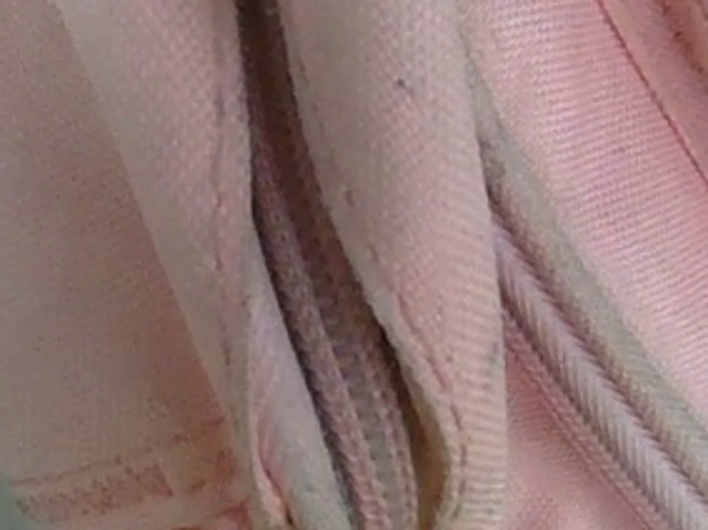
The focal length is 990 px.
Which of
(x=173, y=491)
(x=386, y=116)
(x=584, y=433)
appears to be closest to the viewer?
(x=386, y=116)

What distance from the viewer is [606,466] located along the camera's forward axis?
5.13 inches

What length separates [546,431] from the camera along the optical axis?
130 millimetres

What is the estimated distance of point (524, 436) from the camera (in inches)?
5.07

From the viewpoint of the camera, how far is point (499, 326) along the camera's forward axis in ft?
0.27

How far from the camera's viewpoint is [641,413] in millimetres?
126

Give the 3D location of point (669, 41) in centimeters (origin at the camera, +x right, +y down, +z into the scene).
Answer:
(4.0, -2.8, 12.5)

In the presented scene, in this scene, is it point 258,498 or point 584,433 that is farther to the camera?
point 584,433

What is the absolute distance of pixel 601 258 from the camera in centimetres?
12.0

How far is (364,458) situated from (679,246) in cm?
6.7

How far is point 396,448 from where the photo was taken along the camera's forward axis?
0.08 meters

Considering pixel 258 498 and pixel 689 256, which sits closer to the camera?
pixel 258 498

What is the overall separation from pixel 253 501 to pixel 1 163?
0.04m

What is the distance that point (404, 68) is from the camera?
0.238 ft

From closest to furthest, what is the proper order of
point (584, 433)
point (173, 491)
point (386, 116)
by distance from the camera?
1. point (386, 116)
2. point (173, 491)
3. point (584, 433)

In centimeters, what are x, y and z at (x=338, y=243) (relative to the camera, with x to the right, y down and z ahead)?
(-0.1, -0.2, 7.9)

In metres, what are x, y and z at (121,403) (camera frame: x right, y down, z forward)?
(-0.023, 0.014, 0.095)

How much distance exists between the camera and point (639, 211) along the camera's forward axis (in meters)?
0.12

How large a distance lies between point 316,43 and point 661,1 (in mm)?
67

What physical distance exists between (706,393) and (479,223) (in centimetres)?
6.7

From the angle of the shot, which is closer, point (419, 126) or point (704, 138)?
point (419, 126)

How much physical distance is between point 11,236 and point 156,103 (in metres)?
0.03
